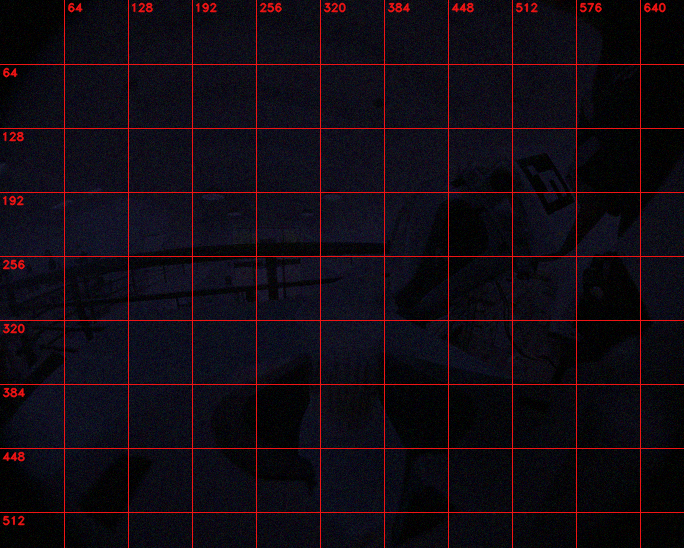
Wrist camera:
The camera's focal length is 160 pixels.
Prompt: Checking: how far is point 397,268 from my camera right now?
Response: The estimated depth of point 397,268 from the camera is 0.10 m.

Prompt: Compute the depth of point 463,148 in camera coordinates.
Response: The image puts point 463,148 at a depth of 2.31 m.

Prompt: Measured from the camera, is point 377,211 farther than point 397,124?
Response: Yes.

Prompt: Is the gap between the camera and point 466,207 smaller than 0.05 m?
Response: No.

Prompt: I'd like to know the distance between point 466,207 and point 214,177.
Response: The 3D distance between point 466,207 and point 214,177 comes to 6.19 m.

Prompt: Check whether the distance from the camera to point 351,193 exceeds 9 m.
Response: No.

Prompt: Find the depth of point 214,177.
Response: The depth at point 214,177 is 3.88 m.

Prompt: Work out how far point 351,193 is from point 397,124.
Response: The direct distance between point 351,193 and point 397,124 works out to 2.79 m.

